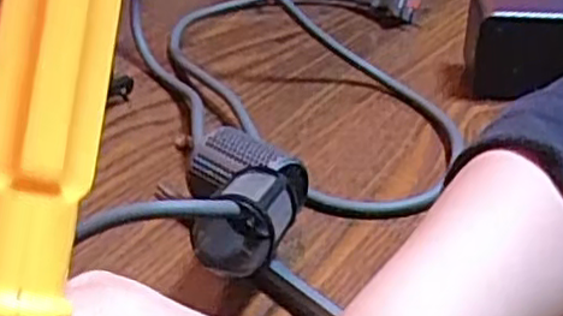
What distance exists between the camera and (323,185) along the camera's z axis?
40.5 centimetres

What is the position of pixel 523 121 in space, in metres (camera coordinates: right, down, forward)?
(0.086, -0.013, 0.282)

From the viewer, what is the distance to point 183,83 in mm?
483

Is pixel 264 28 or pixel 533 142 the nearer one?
pixel 533 142

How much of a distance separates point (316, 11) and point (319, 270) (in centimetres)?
29.0

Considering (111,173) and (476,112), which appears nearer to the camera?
(111,173)

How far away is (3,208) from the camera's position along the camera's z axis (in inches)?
5.25

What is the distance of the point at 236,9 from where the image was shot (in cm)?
58.1

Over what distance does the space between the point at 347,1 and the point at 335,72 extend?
11.5 centimetres

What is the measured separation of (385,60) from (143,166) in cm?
19.6

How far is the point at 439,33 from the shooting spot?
0.552 m

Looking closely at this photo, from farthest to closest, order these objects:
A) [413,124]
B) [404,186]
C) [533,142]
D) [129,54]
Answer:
1. [129,54]
2. [413,124]
3. [404,186]
4. [533,142]

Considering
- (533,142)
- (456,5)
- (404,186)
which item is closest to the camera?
(533,142)

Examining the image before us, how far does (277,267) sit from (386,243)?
0.058m

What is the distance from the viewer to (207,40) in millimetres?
544

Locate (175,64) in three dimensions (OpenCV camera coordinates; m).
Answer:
(-0.068, -0.060, 0.507)

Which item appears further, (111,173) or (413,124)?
(413,124)

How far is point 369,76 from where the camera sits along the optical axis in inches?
19.50

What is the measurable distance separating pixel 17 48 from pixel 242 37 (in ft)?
1.385

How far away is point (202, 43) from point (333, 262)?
0.234 m

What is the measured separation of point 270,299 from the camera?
0.330 meters

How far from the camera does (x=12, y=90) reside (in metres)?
0.134

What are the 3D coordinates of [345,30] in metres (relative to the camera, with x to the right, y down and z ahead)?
(0.046, -0.091, 0.567)
